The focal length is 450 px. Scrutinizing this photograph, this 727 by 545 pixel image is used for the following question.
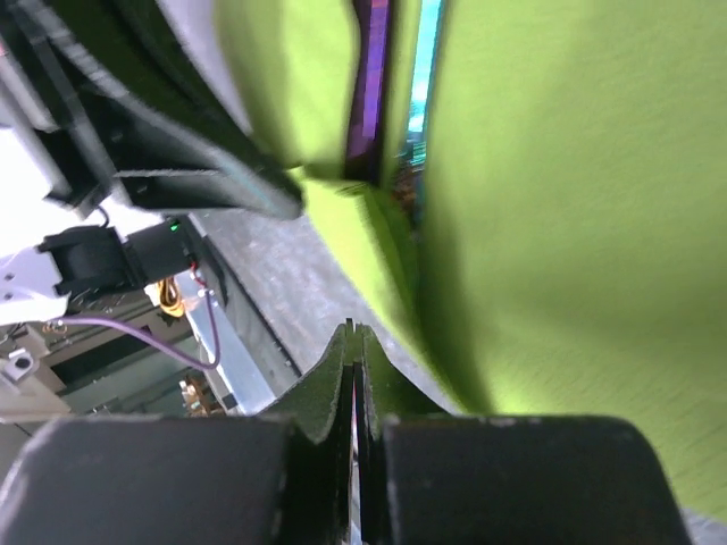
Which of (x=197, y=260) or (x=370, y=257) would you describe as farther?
(x=197, y=260)

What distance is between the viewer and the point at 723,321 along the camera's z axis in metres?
0.081

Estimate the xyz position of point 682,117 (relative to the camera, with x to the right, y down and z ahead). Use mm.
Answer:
(53, -26, 73)

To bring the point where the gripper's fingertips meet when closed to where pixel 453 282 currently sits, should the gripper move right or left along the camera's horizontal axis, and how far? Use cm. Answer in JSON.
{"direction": "right", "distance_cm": 3.2}

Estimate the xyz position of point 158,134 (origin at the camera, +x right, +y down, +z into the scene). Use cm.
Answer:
(-8.5, -5.8, 18.4)

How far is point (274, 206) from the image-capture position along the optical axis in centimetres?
20.3

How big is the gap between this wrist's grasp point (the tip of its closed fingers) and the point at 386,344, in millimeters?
58

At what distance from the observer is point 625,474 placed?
0.031 metres

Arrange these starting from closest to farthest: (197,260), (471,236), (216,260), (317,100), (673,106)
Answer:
(673,106) → (471,236) → (317,100) → (216,260) → (197,260)

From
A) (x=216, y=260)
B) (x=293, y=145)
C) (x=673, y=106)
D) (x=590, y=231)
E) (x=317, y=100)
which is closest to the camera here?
(x=673, y=106)

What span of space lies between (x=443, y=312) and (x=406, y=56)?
0.270ft

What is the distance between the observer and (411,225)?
0.485 feet

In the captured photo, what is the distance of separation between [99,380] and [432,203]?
5.847 metres

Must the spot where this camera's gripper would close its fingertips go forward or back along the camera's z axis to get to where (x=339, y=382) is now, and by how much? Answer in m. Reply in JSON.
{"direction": "back", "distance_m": 0.054}

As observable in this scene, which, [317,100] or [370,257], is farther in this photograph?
[317,100]

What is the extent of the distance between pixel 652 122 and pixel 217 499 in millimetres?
87

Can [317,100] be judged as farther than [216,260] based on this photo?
No

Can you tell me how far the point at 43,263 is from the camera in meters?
0.426

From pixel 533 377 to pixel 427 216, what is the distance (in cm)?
5.8

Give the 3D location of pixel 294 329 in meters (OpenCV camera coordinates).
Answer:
(-0.049, 0.041, 0.326)

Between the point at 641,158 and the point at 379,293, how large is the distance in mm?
93

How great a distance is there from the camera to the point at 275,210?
0.677 ft

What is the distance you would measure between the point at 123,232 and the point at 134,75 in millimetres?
447

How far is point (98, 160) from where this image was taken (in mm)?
183

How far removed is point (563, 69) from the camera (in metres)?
0.086

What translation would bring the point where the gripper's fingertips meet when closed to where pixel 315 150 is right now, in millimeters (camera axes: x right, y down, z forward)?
(-17, -72, 36)

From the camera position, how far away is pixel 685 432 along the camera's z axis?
0.315 ft
